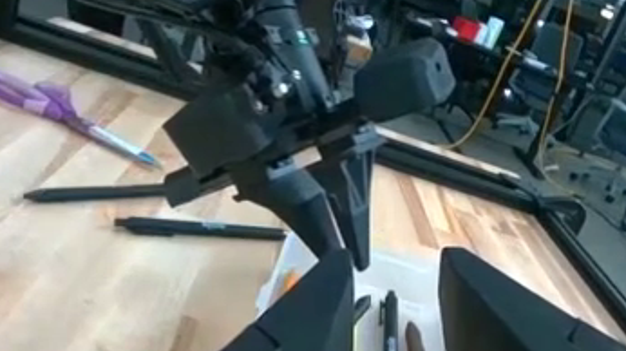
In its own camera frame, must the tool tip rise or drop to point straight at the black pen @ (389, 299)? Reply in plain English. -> Looks like down.
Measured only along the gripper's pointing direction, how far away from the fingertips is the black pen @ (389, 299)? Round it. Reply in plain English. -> Estimated 30 centimeters.
